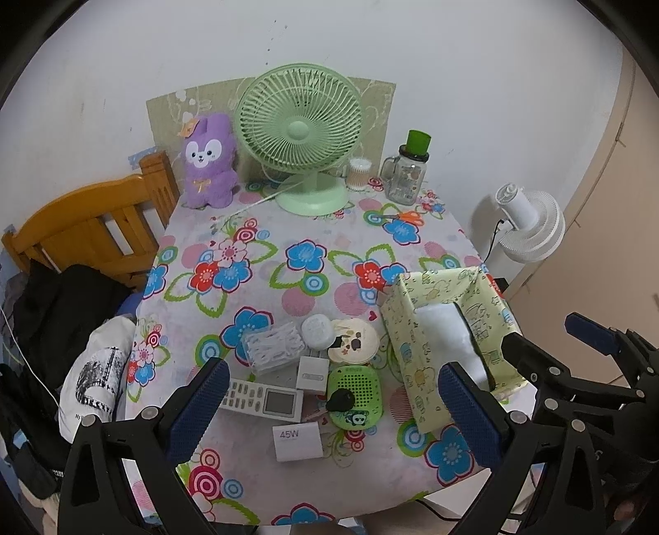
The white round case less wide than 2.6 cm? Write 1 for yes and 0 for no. 0
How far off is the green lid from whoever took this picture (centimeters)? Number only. 46.6
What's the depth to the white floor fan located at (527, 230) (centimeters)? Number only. 64.9
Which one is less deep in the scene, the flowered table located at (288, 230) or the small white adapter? small white adapter
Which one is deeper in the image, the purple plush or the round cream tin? purple plush
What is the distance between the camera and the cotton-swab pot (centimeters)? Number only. 57.3
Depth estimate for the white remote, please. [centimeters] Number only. 29.2
